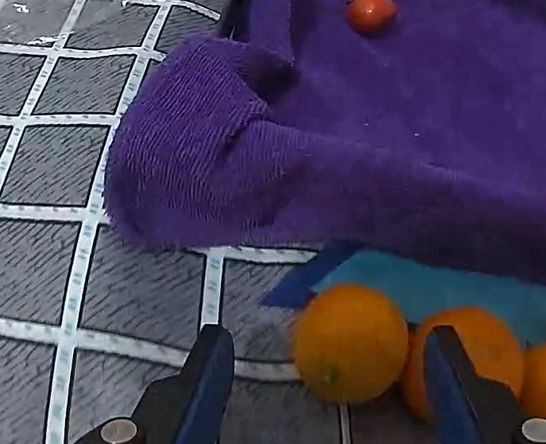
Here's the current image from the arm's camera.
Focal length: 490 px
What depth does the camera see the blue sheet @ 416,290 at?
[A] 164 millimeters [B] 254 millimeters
[A]
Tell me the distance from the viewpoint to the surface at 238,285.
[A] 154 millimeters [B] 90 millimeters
[A]
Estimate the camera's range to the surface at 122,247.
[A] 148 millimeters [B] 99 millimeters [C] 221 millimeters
[A]
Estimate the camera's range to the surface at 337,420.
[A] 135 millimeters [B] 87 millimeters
[A]
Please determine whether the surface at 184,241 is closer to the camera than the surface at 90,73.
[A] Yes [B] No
[A]
